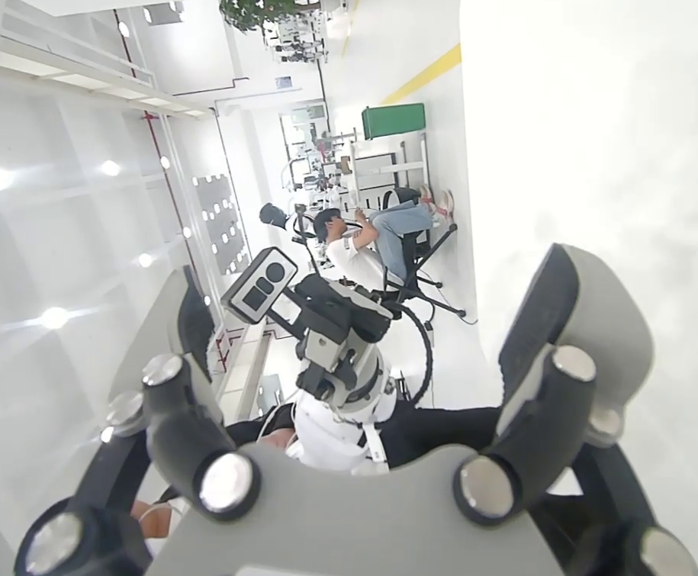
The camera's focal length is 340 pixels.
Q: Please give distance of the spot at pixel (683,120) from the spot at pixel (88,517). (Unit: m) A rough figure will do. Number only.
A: 0.3
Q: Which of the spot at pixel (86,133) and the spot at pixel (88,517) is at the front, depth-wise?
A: spot at pixel (88,517)
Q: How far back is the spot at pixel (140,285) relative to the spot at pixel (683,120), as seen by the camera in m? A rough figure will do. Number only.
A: 5.4
